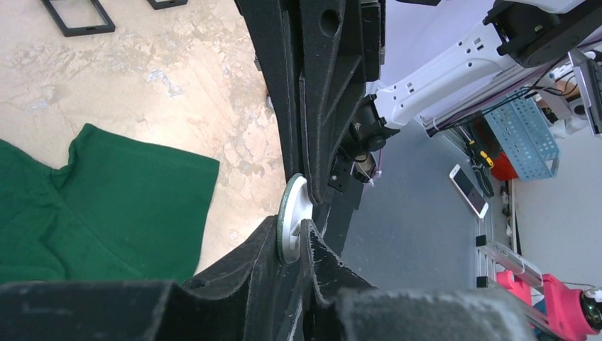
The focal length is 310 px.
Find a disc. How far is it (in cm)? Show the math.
Pixel: (295, 211)
Edges: (285, 264), (302, 176)
Size in the image = sqrt((302 - 285)^2 + (264 - 176)^2) = 90 px
Actual size ≈ 3.9 cm
Distance = focal length * actual size / size in the image = 310 * 3.9 / 90 = 13.4 cm
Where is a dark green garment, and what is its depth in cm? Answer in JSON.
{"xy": [103, 217], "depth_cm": 37.8}
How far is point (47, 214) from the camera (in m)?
0.350
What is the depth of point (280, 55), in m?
0.132
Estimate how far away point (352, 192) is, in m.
0.621
